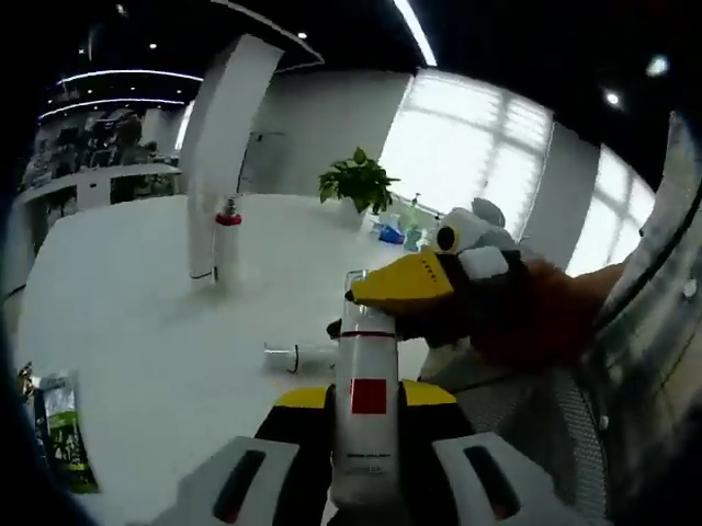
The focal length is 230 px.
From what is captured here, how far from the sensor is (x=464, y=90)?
1778mm

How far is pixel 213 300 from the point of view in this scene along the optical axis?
319 millimetres

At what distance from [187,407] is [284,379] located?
125mm

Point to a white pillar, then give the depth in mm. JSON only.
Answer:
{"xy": [219, 143], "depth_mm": 1953}

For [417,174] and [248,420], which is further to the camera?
[417,174]

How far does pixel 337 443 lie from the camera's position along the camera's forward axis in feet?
0.251

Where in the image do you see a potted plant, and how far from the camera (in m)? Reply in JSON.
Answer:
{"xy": [362, 181], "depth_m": 1.022}

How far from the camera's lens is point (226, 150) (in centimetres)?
208.9

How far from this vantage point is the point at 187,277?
13.36 inches

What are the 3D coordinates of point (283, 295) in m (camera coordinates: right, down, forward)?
(-0.141, 0.033, 0.404)

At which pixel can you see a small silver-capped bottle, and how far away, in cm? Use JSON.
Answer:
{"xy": [298, 354], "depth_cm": 25.7}

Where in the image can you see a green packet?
(60, 438)

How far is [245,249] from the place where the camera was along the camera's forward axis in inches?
20.42

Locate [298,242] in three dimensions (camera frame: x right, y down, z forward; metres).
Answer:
(-0.187, -0.102, 0.670)

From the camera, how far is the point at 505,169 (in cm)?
189.0

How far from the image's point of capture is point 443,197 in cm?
224.6

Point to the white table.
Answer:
(132, 329)

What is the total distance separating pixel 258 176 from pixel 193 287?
3.326 metres

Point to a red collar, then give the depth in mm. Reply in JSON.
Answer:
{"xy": [227, 219], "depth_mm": 307}

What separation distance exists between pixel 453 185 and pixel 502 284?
2432mm

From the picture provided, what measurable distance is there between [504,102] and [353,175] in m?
2.253

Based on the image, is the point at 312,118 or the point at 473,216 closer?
the point at 473,216
